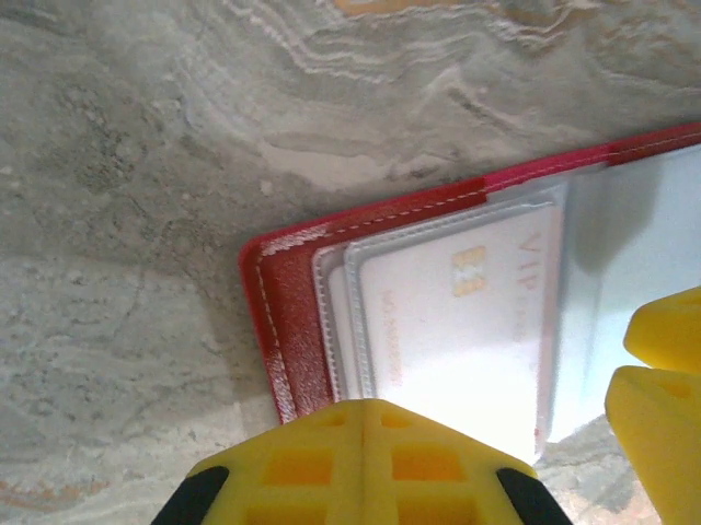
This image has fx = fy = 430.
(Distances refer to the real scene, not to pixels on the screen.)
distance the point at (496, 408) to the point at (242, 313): 3.3 inches
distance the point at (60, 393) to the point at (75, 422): 0.3 inches
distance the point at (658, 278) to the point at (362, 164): 4.6 inches
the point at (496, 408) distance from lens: 5.1 inches
